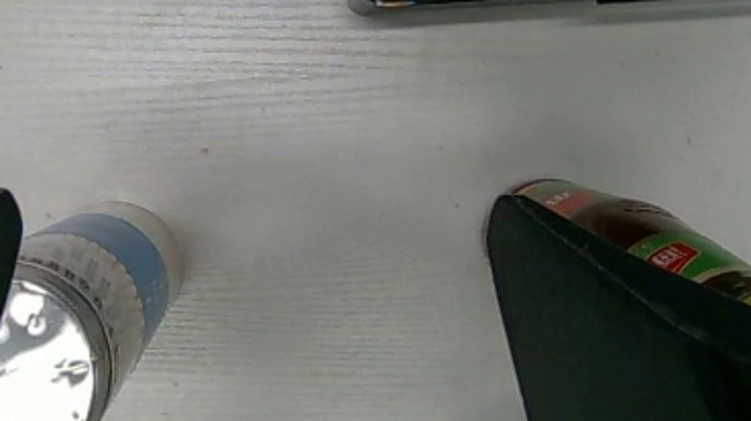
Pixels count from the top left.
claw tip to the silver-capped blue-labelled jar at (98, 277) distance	10.4 cm
